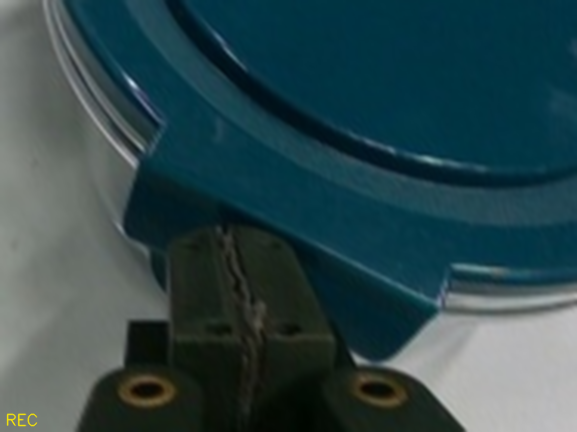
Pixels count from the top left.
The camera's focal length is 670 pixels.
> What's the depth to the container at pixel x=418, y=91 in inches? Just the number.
4.5
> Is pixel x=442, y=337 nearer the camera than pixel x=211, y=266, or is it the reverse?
pixel x=211, y=266
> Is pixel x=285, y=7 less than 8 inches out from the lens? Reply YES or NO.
YES
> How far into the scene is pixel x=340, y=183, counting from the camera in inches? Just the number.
4.0
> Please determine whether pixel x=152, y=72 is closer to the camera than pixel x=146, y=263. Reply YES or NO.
YES
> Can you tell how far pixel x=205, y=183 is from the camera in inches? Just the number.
3.6
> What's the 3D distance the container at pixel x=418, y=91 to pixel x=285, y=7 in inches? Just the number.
1.0
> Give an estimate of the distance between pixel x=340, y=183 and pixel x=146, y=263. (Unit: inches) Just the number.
3.2
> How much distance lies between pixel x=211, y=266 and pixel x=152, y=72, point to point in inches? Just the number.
1.3
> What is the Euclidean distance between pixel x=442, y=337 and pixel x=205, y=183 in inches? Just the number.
4.5
